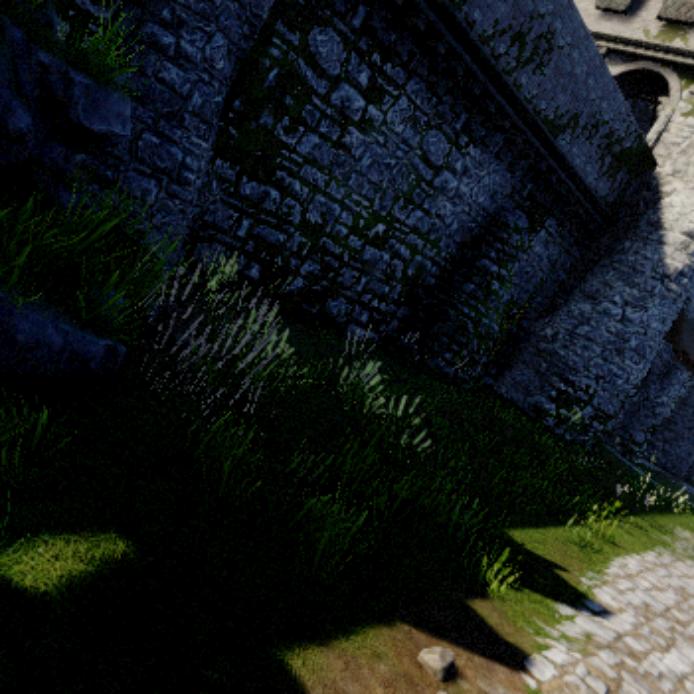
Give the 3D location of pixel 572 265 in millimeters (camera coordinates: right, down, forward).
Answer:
(8578, -3227, 27082)

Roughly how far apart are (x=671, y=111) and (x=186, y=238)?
2096cm

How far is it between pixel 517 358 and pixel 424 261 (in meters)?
9.27

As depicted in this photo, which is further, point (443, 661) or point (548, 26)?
point (548, 26)

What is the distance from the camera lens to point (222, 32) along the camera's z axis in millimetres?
10698

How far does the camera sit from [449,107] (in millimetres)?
16992

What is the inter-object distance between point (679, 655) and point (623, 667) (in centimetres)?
187

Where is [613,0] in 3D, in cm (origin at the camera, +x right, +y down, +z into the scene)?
(1019, -1374, 2740)

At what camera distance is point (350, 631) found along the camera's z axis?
16.3ft

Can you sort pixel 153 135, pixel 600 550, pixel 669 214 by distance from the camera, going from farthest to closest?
pixel 669 214
pixel 600 550
pixel 153 135

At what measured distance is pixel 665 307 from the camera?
25089 millimetres

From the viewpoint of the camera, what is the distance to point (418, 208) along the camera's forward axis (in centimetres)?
1836

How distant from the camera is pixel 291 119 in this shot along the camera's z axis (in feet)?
44.9

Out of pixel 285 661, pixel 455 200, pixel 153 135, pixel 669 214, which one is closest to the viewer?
pixel 285 661

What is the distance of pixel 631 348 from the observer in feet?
82.0

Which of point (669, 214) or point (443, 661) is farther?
point (669, 214)

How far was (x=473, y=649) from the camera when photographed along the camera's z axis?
19.2ft

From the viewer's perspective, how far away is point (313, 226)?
15841 mm

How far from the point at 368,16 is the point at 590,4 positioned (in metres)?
18.7

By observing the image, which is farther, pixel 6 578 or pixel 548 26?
pixel 548 26

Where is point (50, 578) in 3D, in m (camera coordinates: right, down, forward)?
(-1.73, 1.34, 3.42)

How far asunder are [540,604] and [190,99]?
29.7 ft

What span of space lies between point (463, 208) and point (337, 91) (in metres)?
6.92
